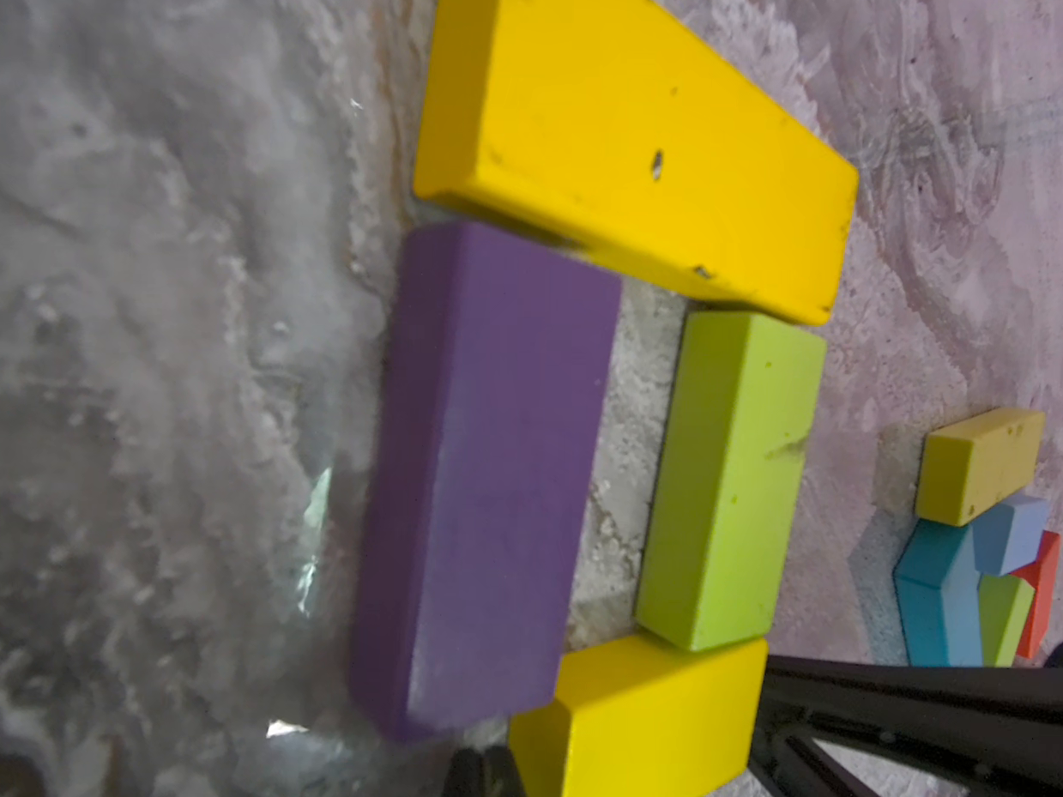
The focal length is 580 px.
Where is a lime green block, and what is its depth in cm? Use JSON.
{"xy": [750, 364], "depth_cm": 10.4}
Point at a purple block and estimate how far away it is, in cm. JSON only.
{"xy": [504, 314], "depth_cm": 7.1}
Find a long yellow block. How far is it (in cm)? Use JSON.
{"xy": [979, 453], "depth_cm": 19.8}
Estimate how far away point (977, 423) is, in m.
0.219
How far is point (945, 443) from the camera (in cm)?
19.9
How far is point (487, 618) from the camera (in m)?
0.077
